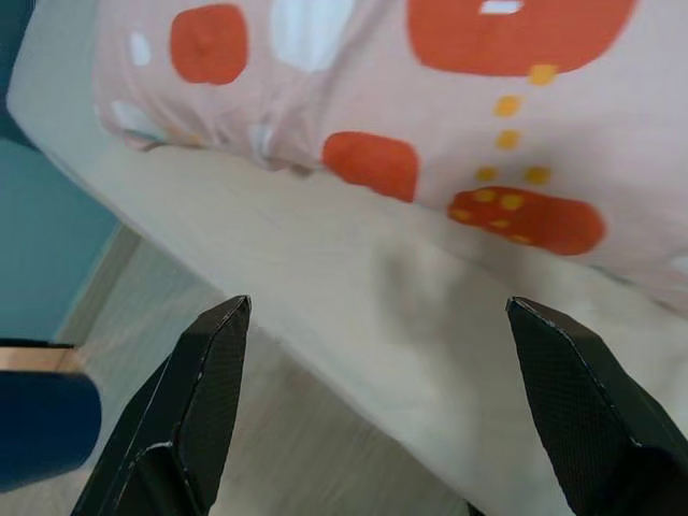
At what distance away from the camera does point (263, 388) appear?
33.90 inches

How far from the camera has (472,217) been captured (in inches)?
8.53

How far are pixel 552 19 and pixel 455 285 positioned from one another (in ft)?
0.558

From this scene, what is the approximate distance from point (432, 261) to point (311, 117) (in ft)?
0.438

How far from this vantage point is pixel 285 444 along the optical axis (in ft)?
2.678

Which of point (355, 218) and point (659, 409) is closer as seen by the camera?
point (659, 409)

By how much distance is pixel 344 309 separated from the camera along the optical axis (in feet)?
1.077

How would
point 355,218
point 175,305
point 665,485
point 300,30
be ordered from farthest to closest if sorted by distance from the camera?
point 175,305 → point 355,218 → point 300,30 → point 665,485

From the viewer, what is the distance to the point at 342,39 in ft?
0.704

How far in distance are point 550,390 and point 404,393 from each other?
0.692 feet

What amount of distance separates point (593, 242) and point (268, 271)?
254mm

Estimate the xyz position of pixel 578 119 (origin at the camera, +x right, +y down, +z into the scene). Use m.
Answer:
(0.088, -0.049, 0.162)

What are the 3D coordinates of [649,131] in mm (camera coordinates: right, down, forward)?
(107, -42, 152)

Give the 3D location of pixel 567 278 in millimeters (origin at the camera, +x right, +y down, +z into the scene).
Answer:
(134, 17, 261)

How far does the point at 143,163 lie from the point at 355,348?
1.106 feet

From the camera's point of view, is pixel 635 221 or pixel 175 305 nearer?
pixel 635 221

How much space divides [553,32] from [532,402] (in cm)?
13.9

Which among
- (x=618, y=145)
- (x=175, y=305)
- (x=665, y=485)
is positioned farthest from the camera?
(x=175, y=305)

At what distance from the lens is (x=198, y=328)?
0.090 m

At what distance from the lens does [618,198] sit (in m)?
0.164

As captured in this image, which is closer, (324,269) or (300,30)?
(300,30)

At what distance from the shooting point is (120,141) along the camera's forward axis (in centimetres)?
52.1

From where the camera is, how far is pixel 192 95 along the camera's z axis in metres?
0.286
